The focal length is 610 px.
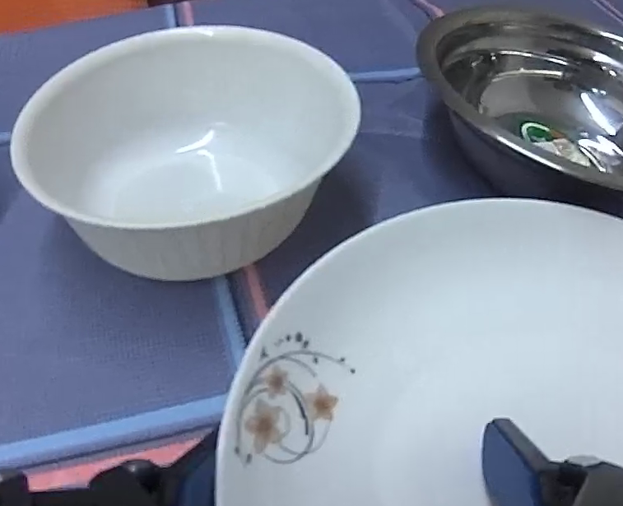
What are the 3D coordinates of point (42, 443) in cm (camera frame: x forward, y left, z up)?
(16.0, 7.9, -5.4)

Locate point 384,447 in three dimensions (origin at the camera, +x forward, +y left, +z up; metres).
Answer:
(0.159, -0.019, -0.053)

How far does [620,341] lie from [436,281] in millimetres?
65

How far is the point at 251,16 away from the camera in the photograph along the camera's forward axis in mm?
341

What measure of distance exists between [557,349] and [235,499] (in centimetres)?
11.3

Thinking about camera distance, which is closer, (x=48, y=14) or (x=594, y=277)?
(x=594, y=277)

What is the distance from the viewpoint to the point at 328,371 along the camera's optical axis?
0.164 meters

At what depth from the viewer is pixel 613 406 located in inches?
6.65

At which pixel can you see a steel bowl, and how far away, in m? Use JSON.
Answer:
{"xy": [578, 102], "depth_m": 0.257}

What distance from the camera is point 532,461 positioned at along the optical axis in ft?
0.377

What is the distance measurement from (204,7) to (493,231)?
0.249 meters

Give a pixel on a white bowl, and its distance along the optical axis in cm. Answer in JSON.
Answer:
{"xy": [184, 150], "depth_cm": 23.8}

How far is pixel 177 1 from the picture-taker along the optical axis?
2.997ft

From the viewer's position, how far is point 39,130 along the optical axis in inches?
7.64

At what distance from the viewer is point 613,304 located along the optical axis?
0.598 feet

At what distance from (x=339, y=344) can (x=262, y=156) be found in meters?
0.094

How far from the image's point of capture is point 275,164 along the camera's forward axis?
0.230m

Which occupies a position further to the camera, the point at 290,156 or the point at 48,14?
the point at 48,14

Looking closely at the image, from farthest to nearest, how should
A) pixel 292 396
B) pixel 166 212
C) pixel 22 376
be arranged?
pixel 166 212 > pixel 22 376 > pixel 292 396
